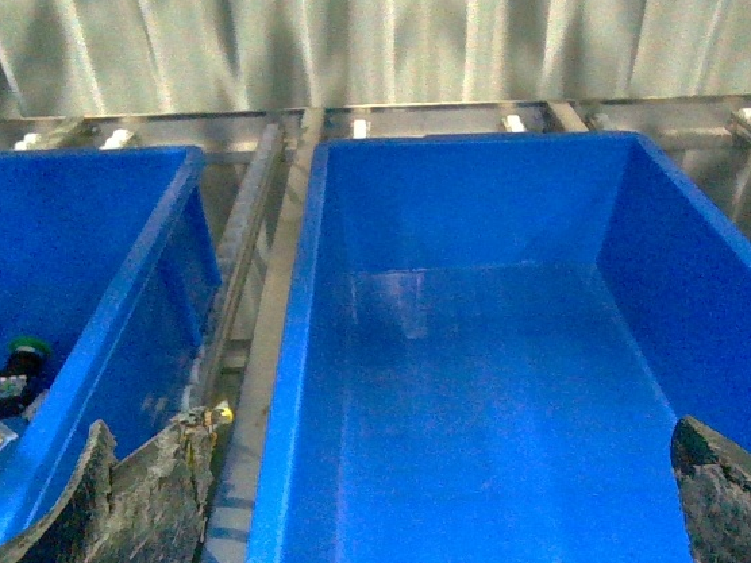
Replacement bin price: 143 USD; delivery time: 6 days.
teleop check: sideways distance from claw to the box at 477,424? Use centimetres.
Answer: Laterally, the box at 477,424 lies away from the gripper tips by 6.9 cm to the right.
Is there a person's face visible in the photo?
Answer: No, there is no person's face visible in the photo.
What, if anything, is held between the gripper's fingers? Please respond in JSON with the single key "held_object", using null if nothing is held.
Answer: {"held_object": null}
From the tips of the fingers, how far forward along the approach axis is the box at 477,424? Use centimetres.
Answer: Moving straight along its axis, the tool tip reaches the level of the box at 477,424 after 31.5 cm.
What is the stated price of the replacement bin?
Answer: The stated price of the replacement bin is 143 USD.
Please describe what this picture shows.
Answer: The picture shows an empty blue open-topped bin between two dark, rough-textured gripper fingers, with part of another blue bin containing some items to the left, and a metal frame and a pale, ridged surface behind them.
